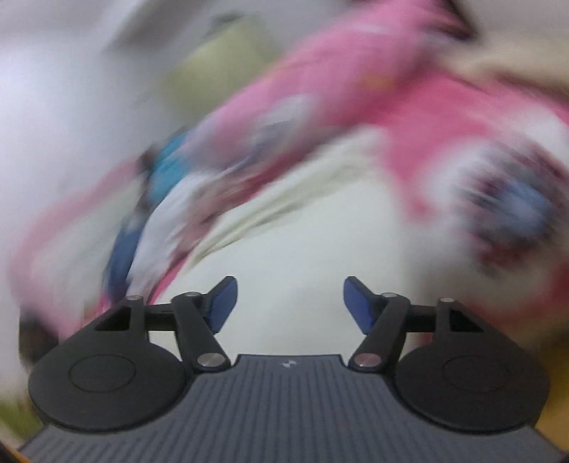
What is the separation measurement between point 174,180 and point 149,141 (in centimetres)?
109.2

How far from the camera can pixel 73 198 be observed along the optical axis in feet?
3.920

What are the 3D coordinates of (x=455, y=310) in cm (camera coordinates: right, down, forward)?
(5.8, 3.1, 7.6)

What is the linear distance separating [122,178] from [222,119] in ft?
3.974

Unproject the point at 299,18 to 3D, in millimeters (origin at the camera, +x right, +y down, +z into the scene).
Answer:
(107, -1998, 2067)

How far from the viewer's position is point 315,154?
733 millimetres

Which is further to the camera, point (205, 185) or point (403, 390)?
point (205, 185)

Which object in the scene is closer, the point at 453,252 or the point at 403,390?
the point at 403,390

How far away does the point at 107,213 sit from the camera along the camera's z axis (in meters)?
1.348

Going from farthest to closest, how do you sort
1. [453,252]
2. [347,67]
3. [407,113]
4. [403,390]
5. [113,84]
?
[113,84] → [347,67] → [407,113] → [453,252] → [403,390]

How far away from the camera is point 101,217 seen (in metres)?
1.303

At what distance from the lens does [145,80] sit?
2.129 metres

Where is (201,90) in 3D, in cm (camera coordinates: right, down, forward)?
(-85.6, -127.9, 229.2)

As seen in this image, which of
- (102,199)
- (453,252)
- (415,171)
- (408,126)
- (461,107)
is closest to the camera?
(453,252)

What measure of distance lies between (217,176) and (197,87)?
6.678 ft

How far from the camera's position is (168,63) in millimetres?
2510

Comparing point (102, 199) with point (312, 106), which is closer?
point (312, 106)

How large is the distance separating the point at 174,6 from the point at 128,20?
0.804 m

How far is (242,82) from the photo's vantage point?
2.227 meters

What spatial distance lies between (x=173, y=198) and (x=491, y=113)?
83.0 cm

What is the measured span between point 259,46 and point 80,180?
1871mm

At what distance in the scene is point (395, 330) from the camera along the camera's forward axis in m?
0.070

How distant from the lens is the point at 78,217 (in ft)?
3.890
